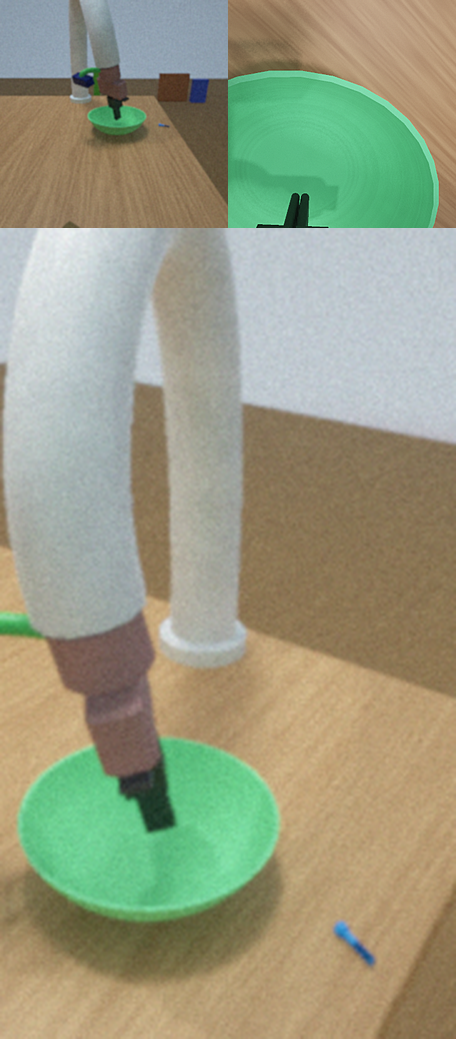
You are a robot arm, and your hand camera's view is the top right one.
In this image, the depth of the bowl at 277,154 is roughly 16.8 cm.
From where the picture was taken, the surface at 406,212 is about 16.2 cm away.
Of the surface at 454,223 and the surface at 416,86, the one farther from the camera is the surface at 454,223.
